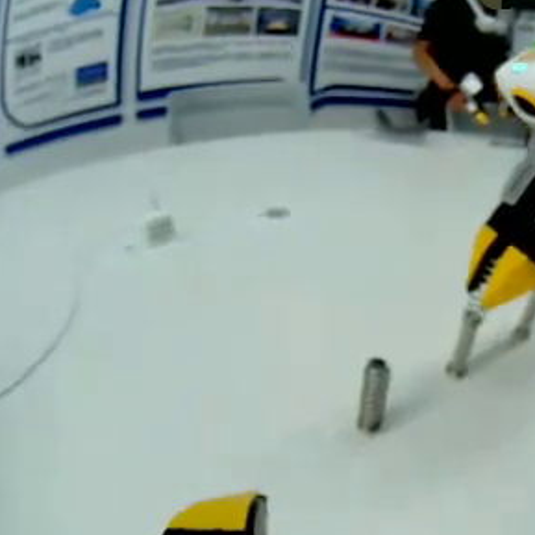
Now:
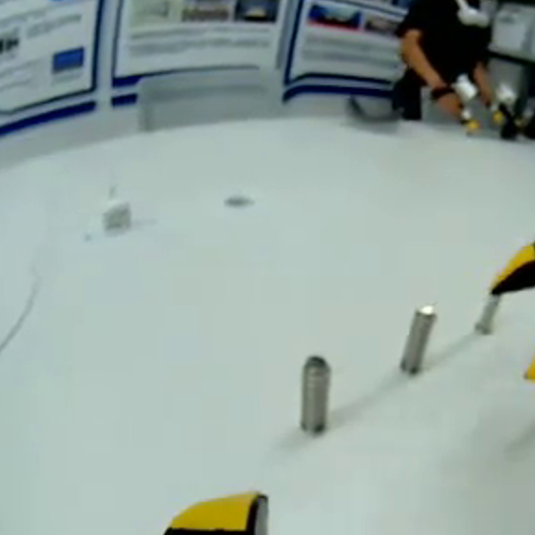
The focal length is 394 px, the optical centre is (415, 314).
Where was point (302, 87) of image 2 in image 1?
[328, 99]
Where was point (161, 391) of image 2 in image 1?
[214, 395]
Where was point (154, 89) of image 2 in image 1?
[182, 103]
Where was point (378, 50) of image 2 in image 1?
[400, 61]
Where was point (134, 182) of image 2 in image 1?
[169, 194]
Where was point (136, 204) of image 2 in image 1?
[177, 216]
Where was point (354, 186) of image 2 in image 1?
[388, 197]
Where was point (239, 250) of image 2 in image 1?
[282, 260]
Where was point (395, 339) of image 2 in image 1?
[441, 341]
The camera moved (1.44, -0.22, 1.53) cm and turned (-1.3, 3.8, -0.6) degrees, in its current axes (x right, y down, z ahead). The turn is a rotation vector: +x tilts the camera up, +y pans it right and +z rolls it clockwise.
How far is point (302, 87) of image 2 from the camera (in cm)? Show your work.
Match in image 1: (328, 99)
Lens distortion: too large to triangulate
Estimated depth ≈ 201.1 cm
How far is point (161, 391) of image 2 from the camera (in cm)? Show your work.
Match in image 1: (214, 395)
Lens distortion: too large to triangulate
Estimated depth ≈ 22.4 cm
